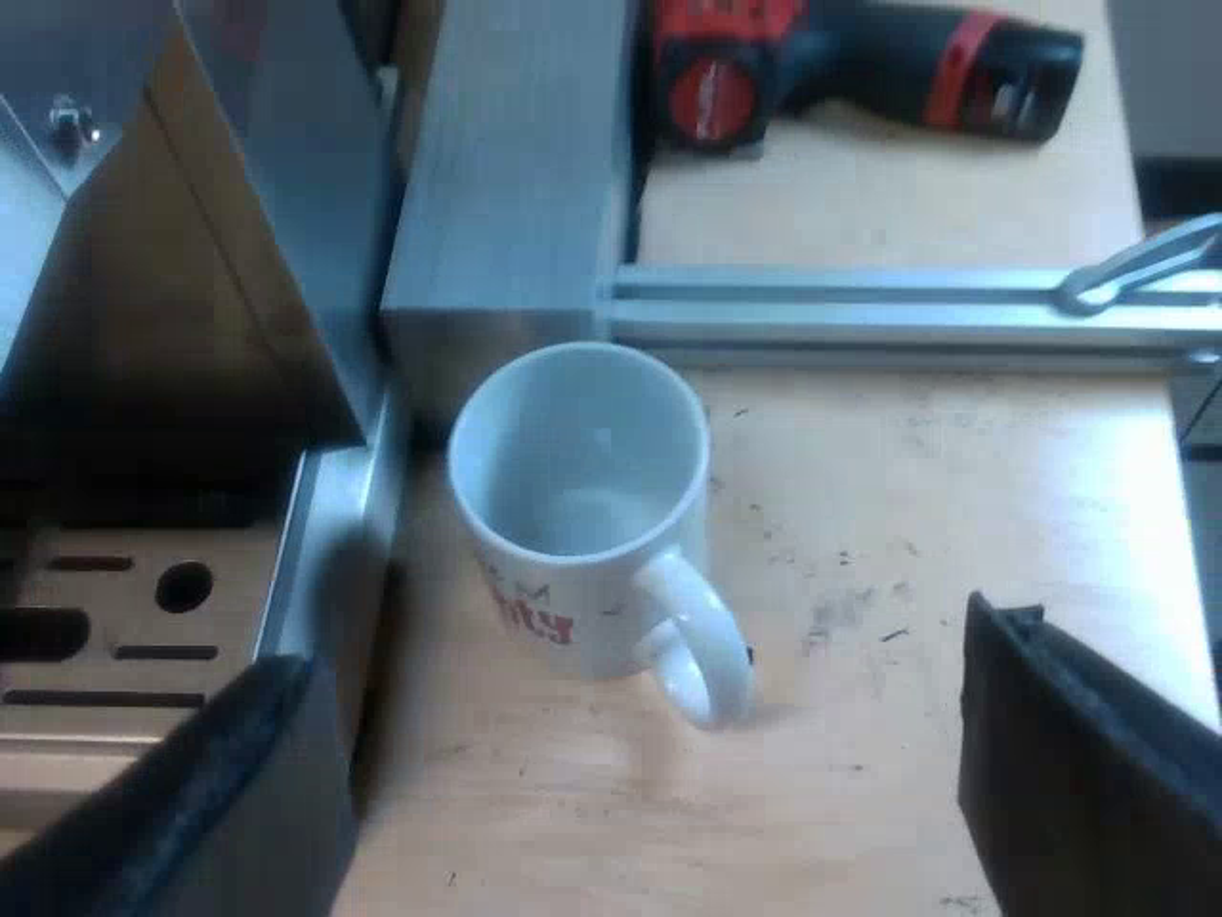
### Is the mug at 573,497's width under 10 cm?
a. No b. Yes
b

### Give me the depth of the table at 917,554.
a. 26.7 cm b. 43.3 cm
b

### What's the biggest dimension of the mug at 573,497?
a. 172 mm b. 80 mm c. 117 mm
c

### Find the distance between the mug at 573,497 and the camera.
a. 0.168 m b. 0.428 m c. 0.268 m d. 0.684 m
b

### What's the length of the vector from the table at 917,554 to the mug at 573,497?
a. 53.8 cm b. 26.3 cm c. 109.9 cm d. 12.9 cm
d

